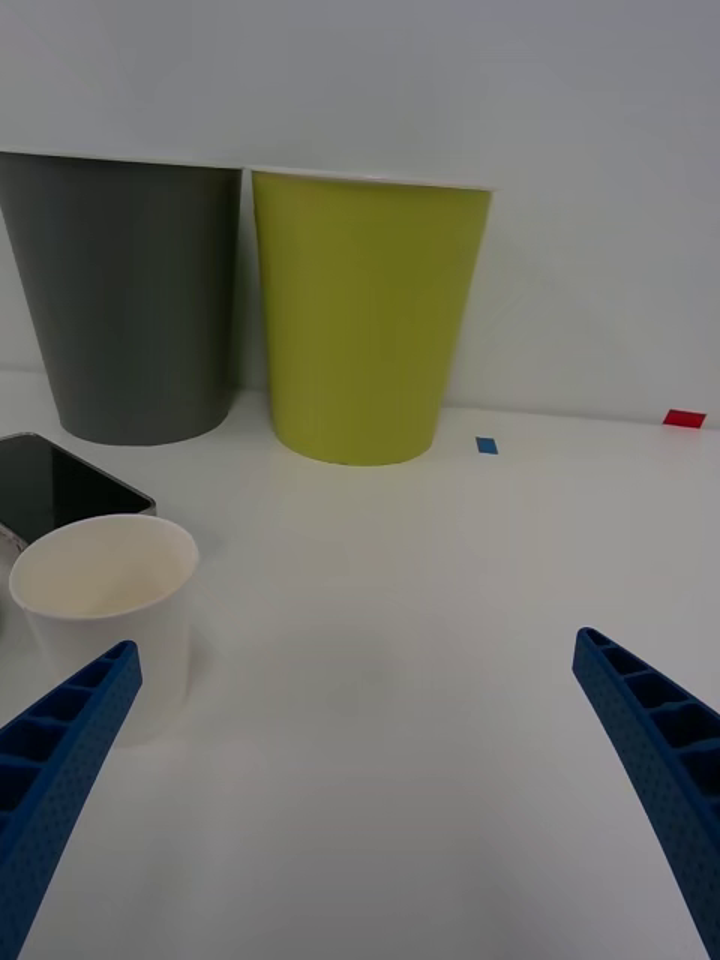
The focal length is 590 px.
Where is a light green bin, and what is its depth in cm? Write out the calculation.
Location: (365, 311)
Edge pixels: (348, 464), (371, 183)
Apparent span = √((371 − 348)² + (464 − 183)²) = 282 px
Physical span ≈ 22.5 cm
Depth = focal length × physical span / apparent span = 590 × 22.5 / 282 = 47.1 cm
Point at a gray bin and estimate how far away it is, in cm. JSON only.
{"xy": [126, 296], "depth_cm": 45.3}
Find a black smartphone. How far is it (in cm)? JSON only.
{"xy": [51, 483], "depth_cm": 38.2}
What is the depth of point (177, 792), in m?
0.24
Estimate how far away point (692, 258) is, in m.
0.59
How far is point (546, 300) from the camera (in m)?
0.62
